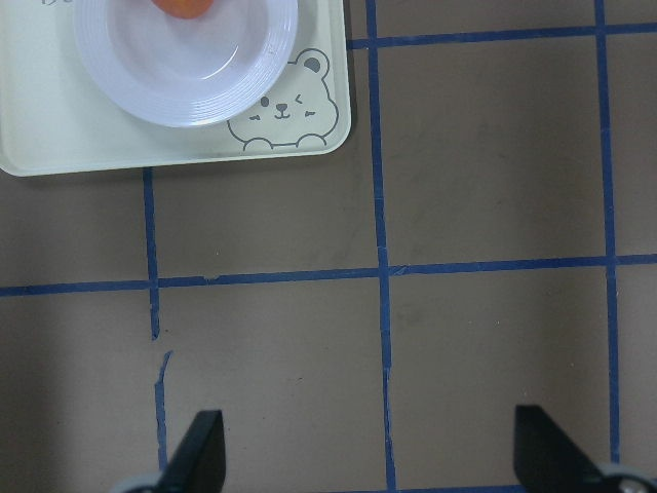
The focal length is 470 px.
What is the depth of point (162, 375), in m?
0.506
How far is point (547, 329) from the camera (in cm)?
50.3
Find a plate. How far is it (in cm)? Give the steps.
Position in the image: (177, 72)
Endpoints: (83, 63), (285, 63)
Apparent size = 285 - 83 = 202 px
Actual size: about 20.6 cm
Distance = focal length * actual size / apparent size = 470 * 20.6 / 202 = 47.9 cm
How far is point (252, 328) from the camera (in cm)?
50.5
